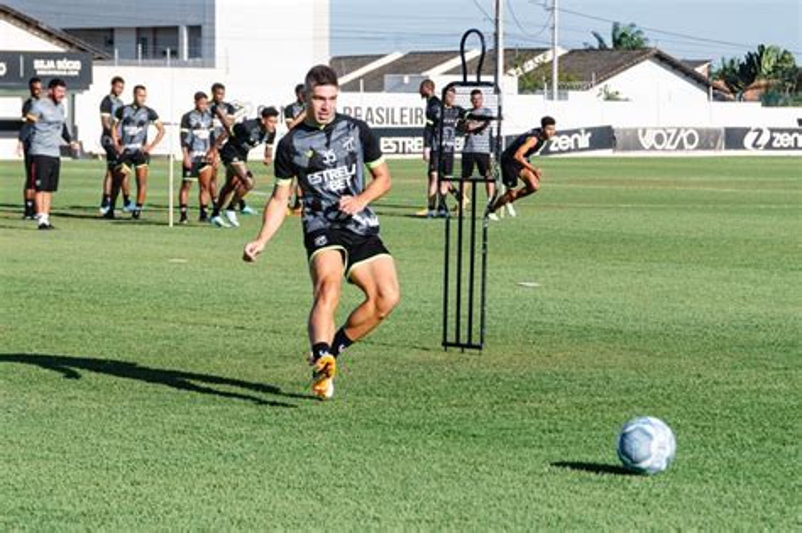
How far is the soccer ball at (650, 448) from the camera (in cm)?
821.1
